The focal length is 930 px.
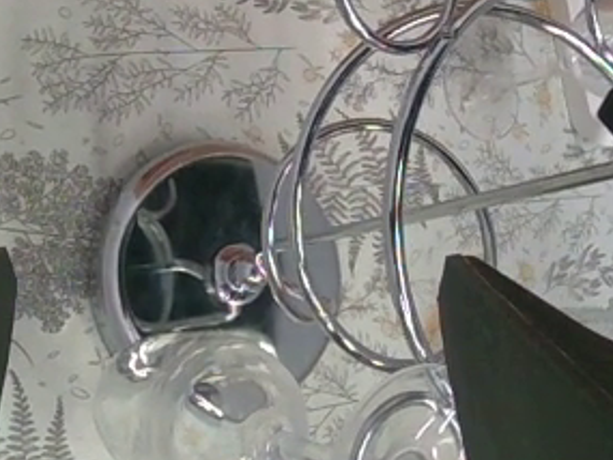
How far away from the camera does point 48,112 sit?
463 mm

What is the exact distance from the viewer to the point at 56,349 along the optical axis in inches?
17.84

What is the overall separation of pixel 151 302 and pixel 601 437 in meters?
0.39

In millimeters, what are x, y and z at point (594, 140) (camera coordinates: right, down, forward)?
(208, -66, 685)

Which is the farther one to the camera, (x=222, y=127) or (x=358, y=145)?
(x=358, y=145)

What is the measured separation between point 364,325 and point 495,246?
4.87 inches

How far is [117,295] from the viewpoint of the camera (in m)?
0.46

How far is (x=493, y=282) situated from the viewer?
129mm

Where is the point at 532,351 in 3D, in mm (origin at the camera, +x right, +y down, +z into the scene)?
(25, 14, 108)

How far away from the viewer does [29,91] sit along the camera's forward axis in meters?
0.46

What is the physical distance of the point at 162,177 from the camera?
1.558ft

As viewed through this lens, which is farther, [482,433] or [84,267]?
[84,267]

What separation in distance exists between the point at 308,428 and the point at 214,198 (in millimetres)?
131

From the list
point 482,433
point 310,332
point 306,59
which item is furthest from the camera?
point 306,59

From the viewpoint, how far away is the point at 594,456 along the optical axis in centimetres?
9.1

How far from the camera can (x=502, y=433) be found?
0.396ft

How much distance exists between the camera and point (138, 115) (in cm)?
49.2

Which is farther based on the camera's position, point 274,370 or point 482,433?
point 274,370

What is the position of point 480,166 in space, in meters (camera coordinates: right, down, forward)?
(0.116, -0.044, 0.634)

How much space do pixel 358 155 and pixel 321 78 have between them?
53 mm

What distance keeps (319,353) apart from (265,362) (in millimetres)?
58

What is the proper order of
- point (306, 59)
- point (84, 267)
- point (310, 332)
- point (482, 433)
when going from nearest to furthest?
point (482, 433), point (84, 267), point (310, 332), point (306, 59)

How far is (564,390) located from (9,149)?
396 mm
